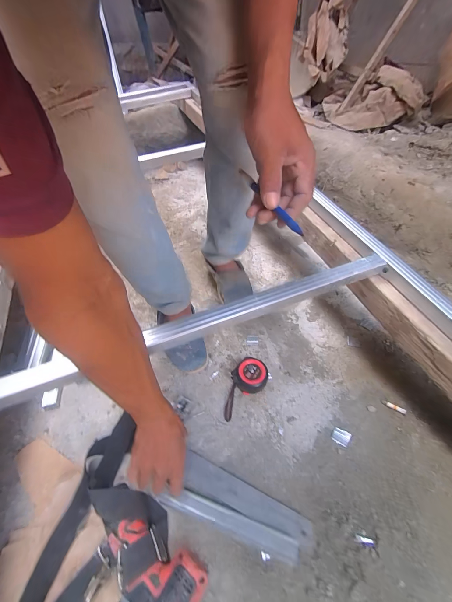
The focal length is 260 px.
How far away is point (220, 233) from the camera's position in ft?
1.866

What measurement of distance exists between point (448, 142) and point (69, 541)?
170.5 cm

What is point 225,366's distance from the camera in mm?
605

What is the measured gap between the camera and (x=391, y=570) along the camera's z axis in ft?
1.251

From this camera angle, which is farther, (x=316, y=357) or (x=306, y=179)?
(x=316, y=357)

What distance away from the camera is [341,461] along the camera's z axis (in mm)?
472

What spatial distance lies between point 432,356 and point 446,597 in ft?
1.102

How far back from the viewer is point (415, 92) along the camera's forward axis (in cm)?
112.6

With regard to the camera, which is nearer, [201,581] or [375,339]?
[201,581]

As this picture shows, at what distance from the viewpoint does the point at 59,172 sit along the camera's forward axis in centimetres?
15.4

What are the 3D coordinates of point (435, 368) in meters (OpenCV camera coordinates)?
(0.342, 0.110, 0.417)

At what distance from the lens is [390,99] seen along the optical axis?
115.3 centimetres

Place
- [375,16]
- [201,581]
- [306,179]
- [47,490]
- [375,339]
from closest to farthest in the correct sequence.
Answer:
[306,179]
[201,581]
[47,490]
[375,339]
[375,16]

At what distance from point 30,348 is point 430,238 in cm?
111.2

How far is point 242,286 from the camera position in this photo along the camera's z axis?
0.703 m

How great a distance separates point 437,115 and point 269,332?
1454 millimetres

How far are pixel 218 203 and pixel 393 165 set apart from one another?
78.0 cm

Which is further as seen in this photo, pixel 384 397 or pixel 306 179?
pixel 384 397

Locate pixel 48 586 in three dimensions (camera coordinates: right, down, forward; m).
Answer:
(-0.252, 0.406, 0.363)

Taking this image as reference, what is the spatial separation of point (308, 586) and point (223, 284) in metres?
0.573

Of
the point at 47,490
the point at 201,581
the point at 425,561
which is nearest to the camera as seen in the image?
the point at 201,581

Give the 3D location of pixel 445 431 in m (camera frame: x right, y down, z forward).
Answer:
(0.407, 0.242, 0.473)

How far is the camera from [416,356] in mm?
444
